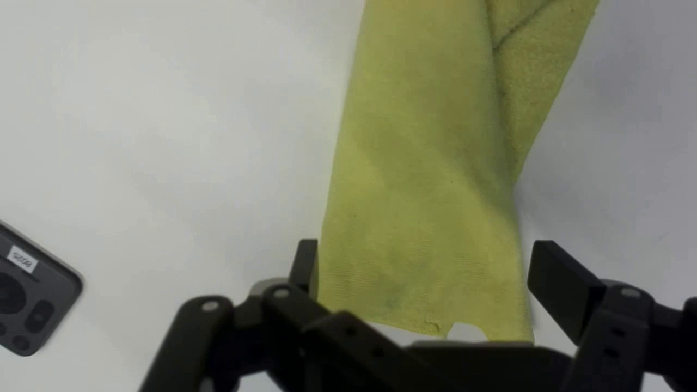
The picture puts pixel (8, 145) at a depth of 270 mm.
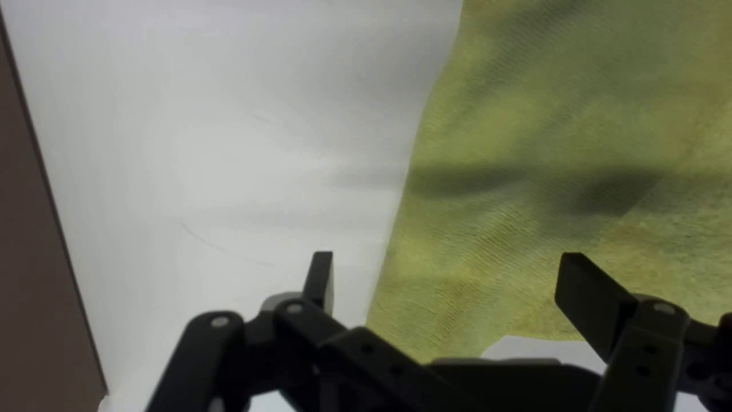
The picture puts pixel (681, 349) at a depth of 92 mm.
